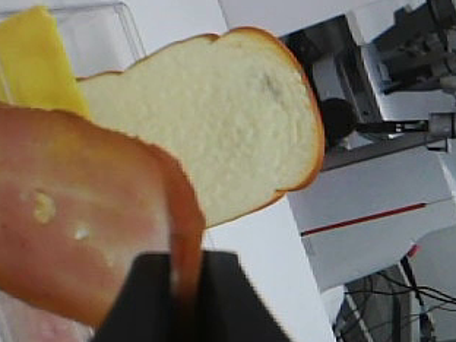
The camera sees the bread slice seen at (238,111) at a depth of 15.2 inches.
